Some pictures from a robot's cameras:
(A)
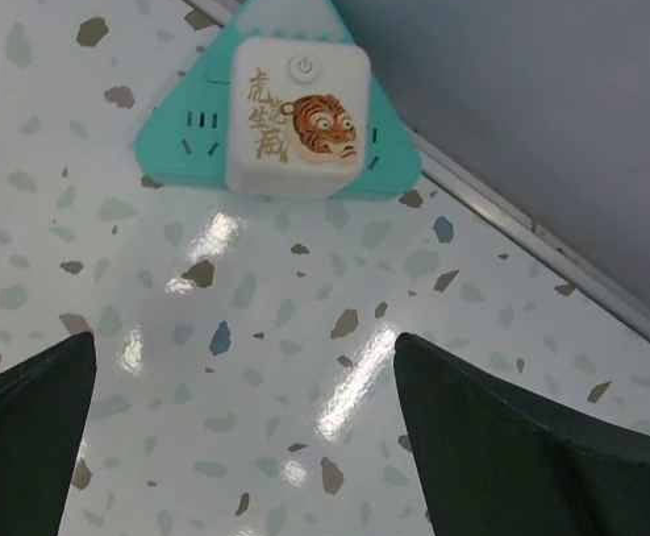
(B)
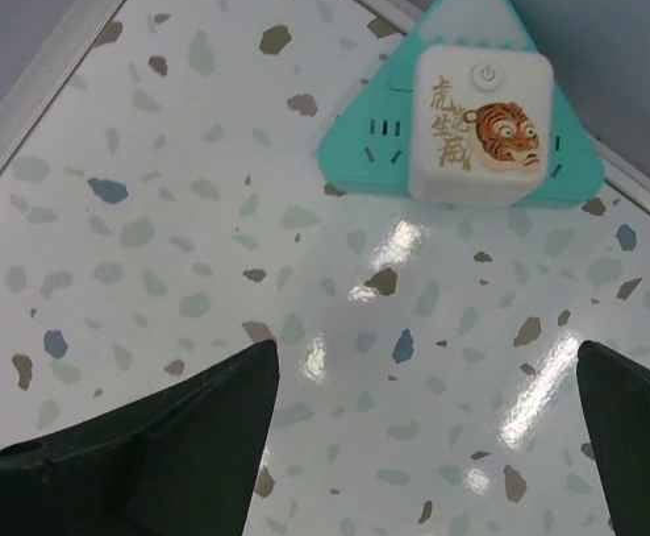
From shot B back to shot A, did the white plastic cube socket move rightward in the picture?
No

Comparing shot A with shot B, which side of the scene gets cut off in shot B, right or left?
Right

